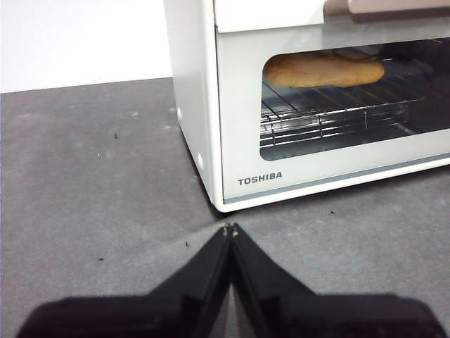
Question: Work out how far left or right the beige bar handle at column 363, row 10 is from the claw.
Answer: Close to 0.078 m right.

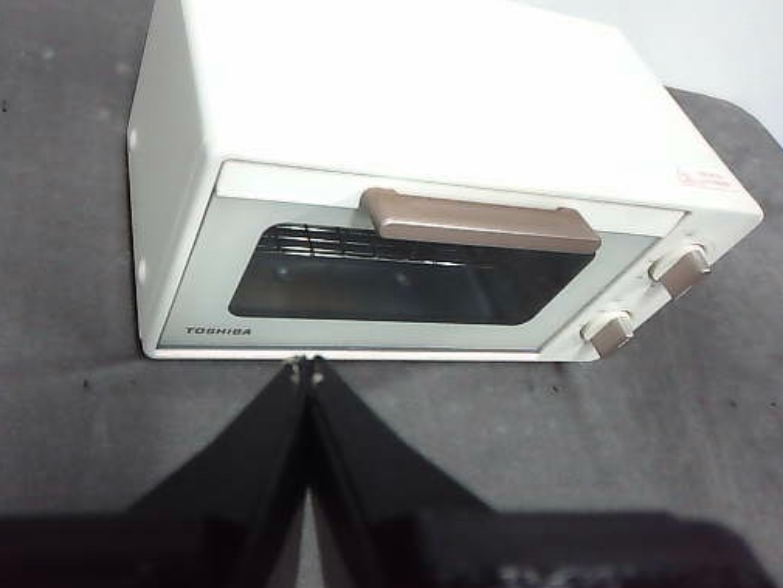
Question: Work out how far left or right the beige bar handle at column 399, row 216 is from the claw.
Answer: Close to 0.043 m right.

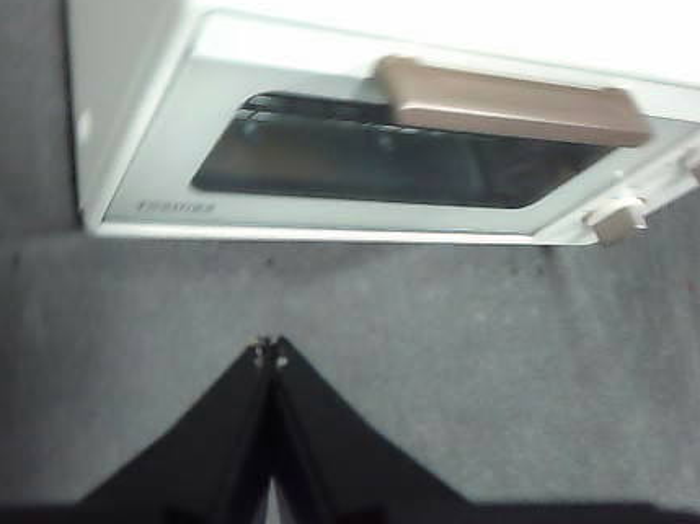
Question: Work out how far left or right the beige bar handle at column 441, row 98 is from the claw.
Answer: Close to 0.064 m right.

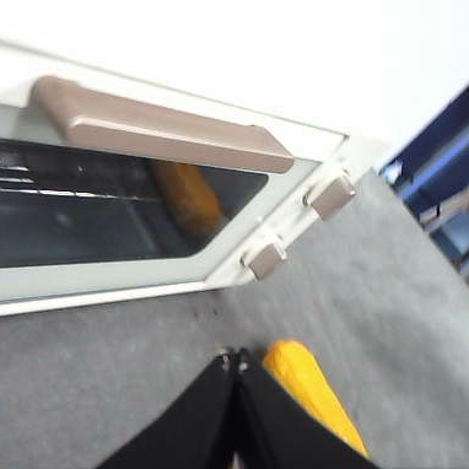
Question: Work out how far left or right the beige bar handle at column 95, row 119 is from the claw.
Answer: Close to 0.048 m left.

